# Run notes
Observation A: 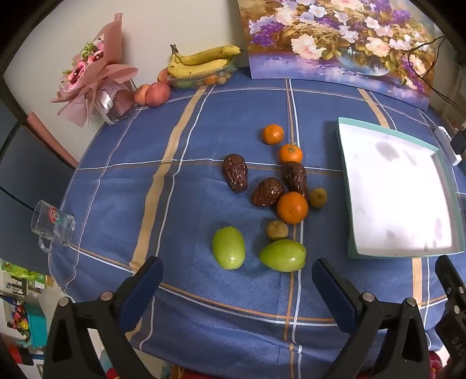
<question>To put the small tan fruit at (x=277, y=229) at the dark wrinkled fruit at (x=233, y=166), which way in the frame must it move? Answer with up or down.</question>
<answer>up</answer>
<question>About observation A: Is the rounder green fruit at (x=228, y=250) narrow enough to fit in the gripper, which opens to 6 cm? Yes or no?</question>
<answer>yes</answer>
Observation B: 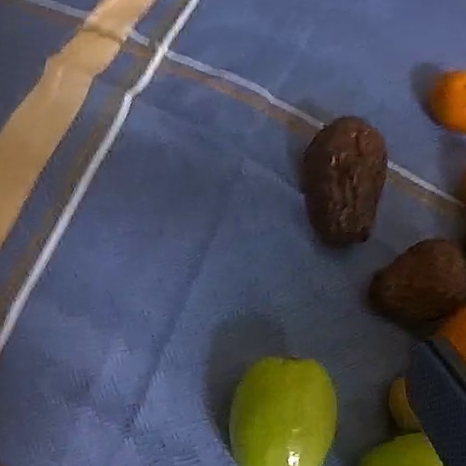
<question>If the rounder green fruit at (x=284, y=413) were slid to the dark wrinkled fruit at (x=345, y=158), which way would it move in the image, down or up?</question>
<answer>up</answer>
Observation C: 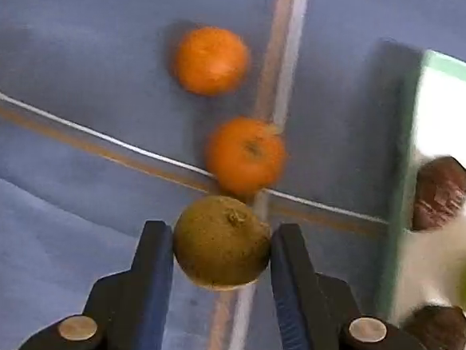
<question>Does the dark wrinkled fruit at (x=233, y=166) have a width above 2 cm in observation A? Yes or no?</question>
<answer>yes</answer>
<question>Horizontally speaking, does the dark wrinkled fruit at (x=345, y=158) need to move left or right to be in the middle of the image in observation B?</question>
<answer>left</answer>
